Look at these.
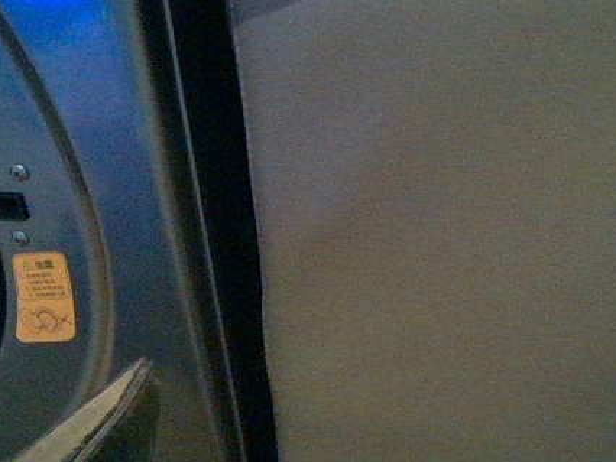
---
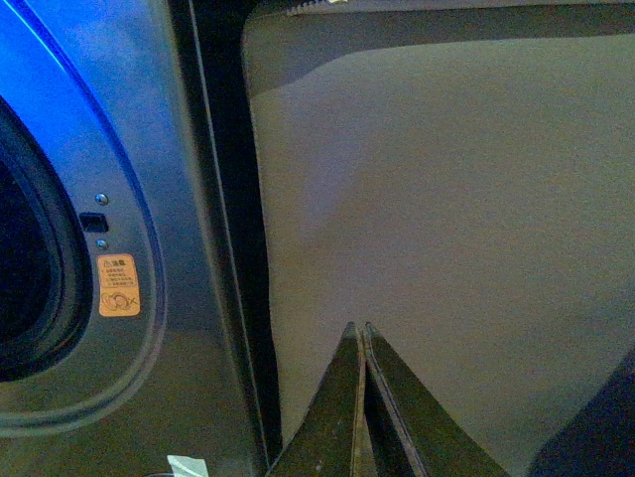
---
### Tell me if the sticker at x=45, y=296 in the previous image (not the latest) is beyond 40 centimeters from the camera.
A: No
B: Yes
A

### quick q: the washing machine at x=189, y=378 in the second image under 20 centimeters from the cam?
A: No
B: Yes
A

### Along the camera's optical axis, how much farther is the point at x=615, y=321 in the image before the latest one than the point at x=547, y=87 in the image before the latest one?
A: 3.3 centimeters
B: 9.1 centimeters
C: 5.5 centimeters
C

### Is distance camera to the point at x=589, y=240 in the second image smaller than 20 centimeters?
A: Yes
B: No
B

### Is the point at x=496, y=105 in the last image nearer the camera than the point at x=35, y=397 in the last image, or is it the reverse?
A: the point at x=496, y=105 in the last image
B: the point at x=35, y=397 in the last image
A

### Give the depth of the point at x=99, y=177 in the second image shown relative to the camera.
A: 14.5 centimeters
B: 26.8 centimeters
B

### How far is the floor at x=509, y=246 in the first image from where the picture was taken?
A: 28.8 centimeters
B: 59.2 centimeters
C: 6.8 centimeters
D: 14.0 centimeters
A

